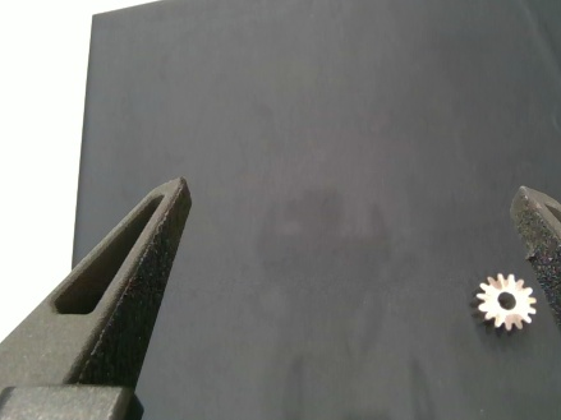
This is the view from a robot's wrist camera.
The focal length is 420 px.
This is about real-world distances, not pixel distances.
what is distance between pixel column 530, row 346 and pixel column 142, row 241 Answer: Around 38.8 cm
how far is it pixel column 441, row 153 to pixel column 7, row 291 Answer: Around 49.6 cm
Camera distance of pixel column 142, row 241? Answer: Around 9.8 cm
